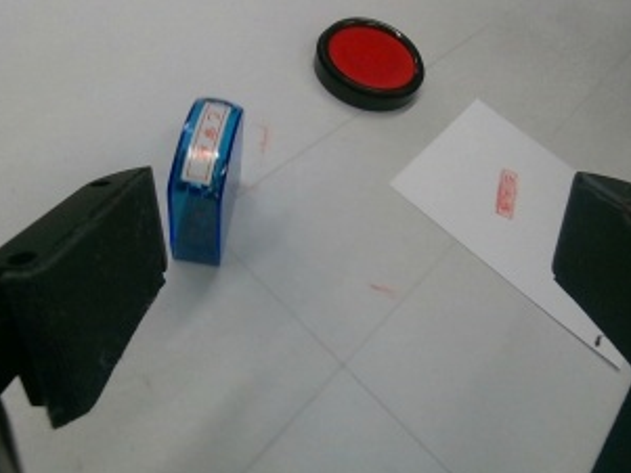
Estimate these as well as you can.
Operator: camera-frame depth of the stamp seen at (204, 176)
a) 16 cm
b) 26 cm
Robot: a) 16 cm
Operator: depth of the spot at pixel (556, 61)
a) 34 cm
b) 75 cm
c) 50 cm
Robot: a) 34 cm
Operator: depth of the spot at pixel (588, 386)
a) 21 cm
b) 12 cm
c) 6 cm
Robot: a) 21 cm
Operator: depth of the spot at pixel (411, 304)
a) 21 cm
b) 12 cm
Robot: a) 21 cm
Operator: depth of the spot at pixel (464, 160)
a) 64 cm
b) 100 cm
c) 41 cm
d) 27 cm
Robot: d) 27 cm
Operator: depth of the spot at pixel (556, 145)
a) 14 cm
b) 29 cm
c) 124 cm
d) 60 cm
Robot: b) 29 cm
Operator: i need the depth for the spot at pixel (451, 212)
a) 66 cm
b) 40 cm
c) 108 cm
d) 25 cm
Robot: d) 25 cm
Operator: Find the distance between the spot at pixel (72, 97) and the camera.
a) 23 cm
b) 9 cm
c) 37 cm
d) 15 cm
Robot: a) 23 cm
